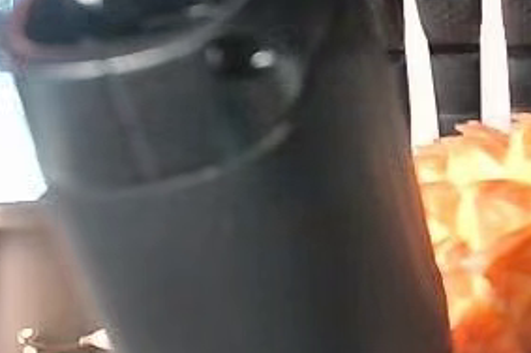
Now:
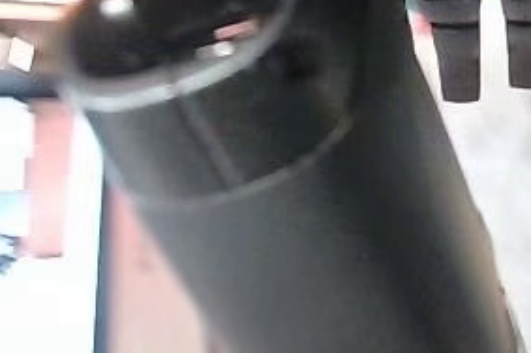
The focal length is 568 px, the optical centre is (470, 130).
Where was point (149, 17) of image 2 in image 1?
on the gripper
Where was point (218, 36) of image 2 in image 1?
moved
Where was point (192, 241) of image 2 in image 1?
on the gripper
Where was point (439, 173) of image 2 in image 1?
on the gripper
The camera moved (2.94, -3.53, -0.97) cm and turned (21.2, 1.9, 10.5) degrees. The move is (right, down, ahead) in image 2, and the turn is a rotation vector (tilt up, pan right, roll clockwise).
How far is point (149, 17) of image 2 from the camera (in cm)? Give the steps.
In image 1: it moves with the camera, so can't triangulate
Depth by eye ~ 5.1 cm
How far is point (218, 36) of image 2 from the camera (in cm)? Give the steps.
In image 1: it moved, so can't triangulate
Depth by eye ~ 5.3 cm
